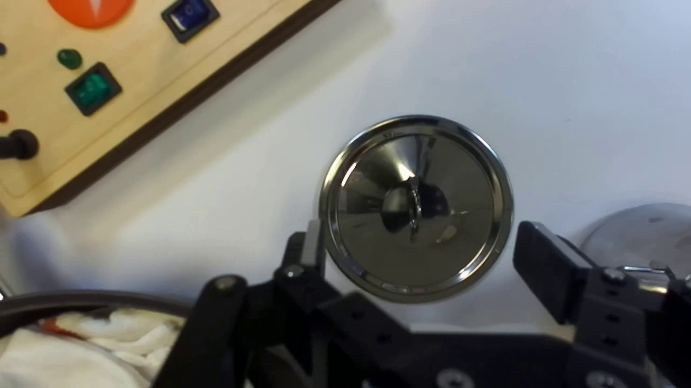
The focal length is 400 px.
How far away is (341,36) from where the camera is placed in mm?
196

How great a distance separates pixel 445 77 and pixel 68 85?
176 mm

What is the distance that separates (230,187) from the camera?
0.210 m

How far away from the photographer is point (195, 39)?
6.94 inches

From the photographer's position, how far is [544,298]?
14.2cm

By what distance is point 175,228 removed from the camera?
0.704 feet

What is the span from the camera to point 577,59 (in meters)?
0.194

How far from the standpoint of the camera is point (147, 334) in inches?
6.93

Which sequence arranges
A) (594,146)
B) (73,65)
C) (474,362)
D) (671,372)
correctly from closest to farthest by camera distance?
1. (474,362)
2. (671,372)
3. (73,65)
4. (594,146)

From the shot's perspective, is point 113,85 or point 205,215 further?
point 205,215

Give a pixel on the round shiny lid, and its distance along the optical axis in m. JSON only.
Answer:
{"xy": [464, 237], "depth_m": 0.197}

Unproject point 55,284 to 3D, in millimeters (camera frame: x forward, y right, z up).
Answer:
(222, -163, -50)

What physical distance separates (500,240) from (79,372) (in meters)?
0.210

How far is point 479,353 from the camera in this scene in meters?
0.090

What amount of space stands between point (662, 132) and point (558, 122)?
0.051 m

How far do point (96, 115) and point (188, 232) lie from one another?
72mm

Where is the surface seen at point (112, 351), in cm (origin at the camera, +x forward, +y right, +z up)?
(18.4, -10.8, -7.3)

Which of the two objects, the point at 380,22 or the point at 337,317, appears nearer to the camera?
the point at 337,317

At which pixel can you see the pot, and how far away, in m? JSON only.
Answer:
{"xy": [642, 237], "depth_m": 0.174}
